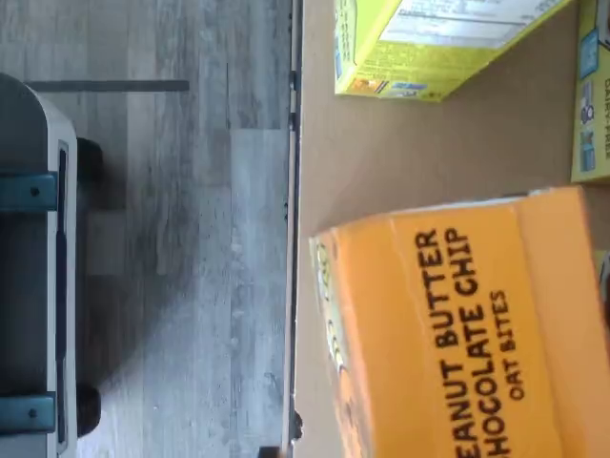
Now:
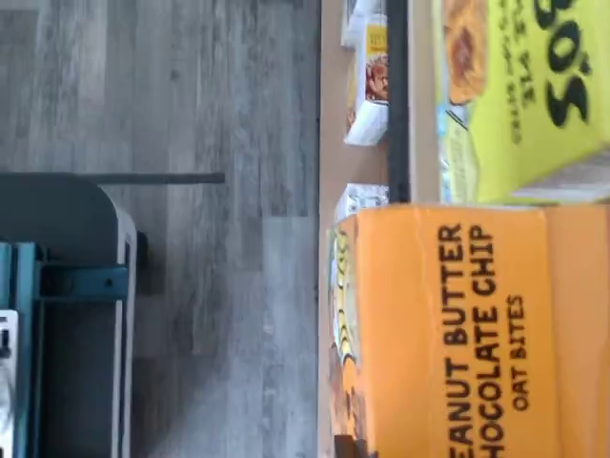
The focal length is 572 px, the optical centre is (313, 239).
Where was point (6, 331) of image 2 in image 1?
out of view
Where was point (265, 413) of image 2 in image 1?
[233, 334]
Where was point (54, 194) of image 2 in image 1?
out of view
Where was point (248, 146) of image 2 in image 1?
[214, 49]
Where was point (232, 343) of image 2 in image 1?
[198, 262]
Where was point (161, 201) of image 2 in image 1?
[120, 111]
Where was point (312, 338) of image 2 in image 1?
[283, 258]
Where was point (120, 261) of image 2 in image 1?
[51, 169]
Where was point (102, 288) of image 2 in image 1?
[29, 197]
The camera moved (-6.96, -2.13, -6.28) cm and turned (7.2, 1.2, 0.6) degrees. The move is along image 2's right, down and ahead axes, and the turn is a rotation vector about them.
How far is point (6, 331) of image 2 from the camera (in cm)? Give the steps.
Match in image 1: out of view, so can't triangulate
Depth ≈ 61.2 cm
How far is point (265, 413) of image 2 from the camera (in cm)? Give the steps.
Match in image 1: (233, 334)
Lens distortion: small
Corrected for the turn = (233, 334) rotated by (-7.2, -1.2, -0.6) degrees = (220, 411)
Parallax in x = 220 - 265 = -45 px
Pixels from centre = 220 - 313 = -93 px
Depth = (focal length * move right - pixels from centre * move ahead) / parallax = (572 * (-6.96) - (-93) * (-6.28)) / (-45) = (-3981.12 - 584.04) / (-45) = -4565.16 / (-45) = 101.4 cm
